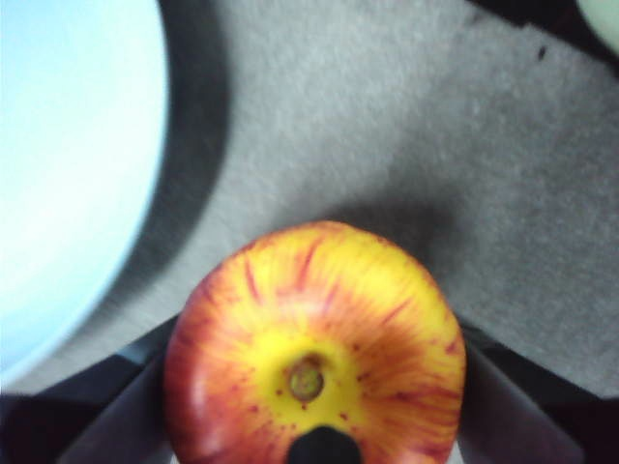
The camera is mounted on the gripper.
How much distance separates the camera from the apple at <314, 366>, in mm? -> 90 millimeters
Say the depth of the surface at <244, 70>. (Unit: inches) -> 6.0 inches
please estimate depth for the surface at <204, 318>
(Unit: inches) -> 3.6 inches
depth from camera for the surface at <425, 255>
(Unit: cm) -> 15.1 centimeters
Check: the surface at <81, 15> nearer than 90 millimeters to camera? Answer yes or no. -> No
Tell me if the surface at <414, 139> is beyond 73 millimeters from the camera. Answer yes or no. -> Yes
